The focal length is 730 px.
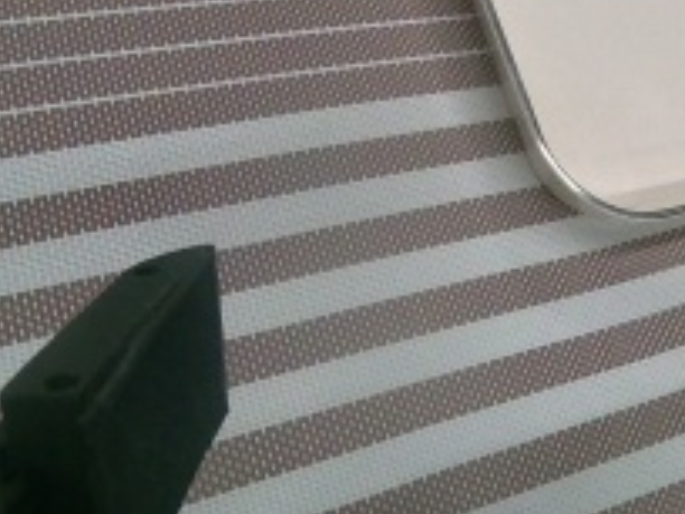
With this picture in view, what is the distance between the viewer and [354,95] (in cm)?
20.8

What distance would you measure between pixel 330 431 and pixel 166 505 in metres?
0.10

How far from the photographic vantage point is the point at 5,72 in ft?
0.62

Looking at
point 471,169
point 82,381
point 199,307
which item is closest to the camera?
point 82,381

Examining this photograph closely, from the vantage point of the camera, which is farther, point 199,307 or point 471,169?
point 471,169

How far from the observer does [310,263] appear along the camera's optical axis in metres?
0.19

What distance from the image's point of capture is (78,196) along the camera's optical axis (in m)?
0.18

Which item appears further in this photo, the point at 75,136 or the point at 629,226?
the point at 629,226

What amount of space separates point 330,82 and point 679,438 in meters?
0.14

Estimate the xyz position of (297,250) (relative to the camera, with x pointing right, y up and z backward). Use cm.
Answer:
(-1.1, 0.2, -19.1)

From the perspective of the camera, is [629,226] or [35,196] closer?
[35,196]

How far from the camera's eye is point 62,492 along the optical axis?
0.226 feet

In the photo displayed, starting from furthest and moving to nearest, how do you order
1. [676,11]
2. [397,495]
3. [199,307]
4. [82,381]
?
[676,11]
[397,495]
[199,307]
[82,381]

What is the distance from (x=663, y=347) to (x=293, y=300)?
0.11m

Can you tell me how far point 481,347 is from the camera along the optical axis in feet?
0.63

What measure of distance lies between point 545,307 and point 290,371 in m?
0.07

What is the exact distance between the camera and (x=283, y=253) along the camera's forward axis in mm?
190

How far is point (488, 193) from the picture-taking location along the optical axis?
207 millimetres

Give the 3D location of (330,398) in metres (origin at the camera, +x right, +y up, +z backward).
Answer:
(-0.002, -0.035, -0.181)

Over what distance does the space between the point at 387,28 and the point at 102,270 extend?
10.7 centimetres

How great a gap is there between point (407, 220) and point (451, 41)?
6.1 cm

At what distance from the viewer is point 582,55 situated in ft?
0.75

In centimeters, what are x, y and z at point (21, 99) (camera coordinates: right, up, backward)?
(-7.9, 3.9, -18.8)
